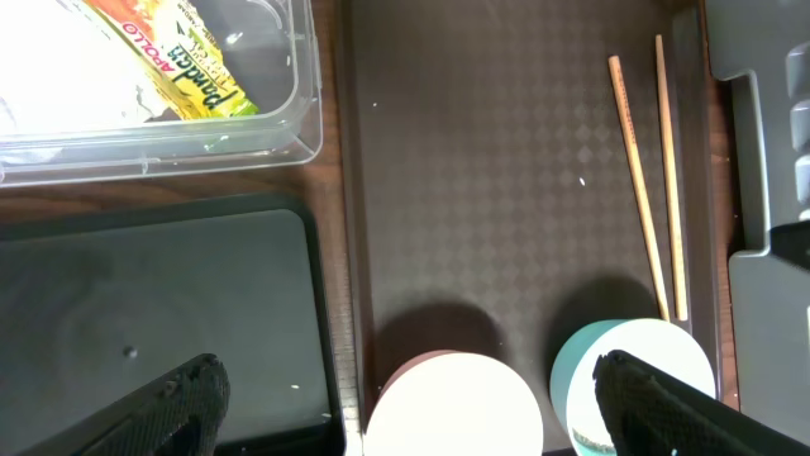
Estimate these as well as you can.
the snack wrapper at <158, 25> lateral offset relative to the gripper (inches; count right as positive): -5.8
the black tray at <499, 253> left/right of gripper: right
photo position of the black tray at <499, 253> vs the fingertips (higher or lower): higher
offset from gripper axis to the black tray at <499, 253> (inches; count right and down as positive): [2.8, 3.4]
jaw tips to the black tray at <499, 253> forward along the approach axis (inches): 8.2
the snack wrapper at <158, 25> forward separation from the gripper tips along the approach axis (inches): 7.8
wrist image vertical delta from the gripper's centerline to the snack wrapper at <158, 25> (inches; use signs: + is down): -2.9
